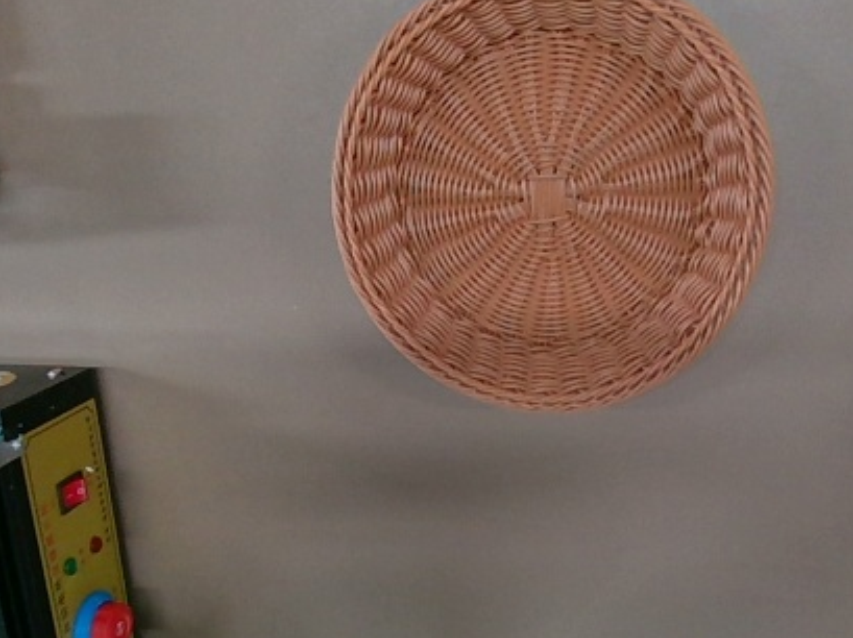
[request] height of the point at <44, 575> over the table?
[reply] Its height is 11.2 cm.
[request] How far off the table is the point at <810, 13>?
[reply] It's 0.0 cm up.
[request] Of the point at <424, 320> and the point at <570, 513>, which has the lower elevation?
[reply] The point at <570, 513> is lower.
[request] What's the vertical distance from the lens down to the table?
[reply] The camera is at 60.9 cm.
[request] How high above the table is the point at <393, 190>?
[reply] It's 1.8 cm up.
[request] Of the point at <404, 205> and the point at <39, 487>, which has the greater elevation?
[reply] It's the point at <39, 487>.
